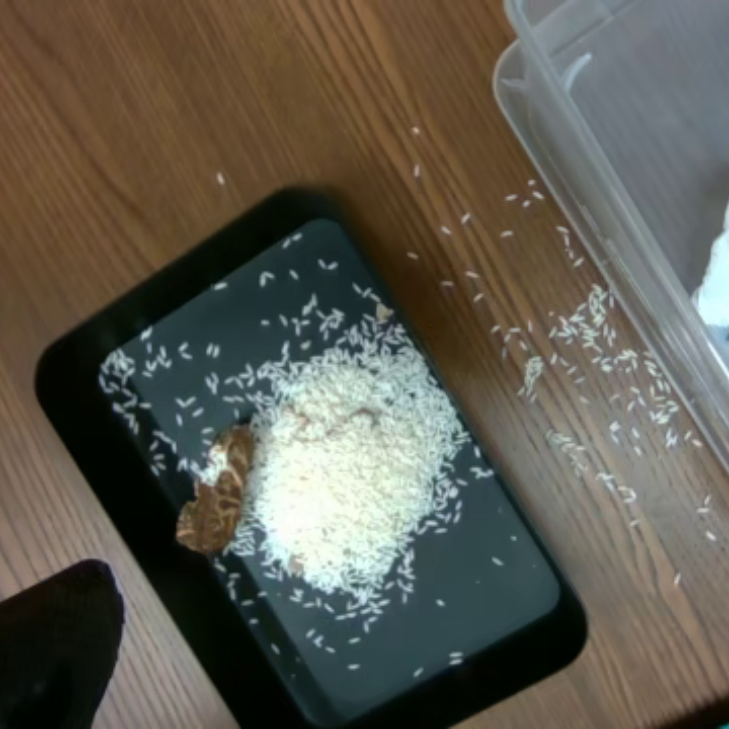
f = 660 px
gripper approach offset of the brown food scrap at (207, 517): 0.206 meters
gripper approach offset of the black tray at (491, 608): 0.195 meters
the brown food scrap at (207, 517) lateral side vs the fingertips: left
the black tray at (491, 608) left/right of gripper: right
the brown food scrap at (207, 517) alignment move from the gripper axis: left by 0.122 meters and down by 0.152 meters
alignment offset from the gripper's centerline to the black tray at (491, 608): right by 0.029 meters and down by 0.205 meters
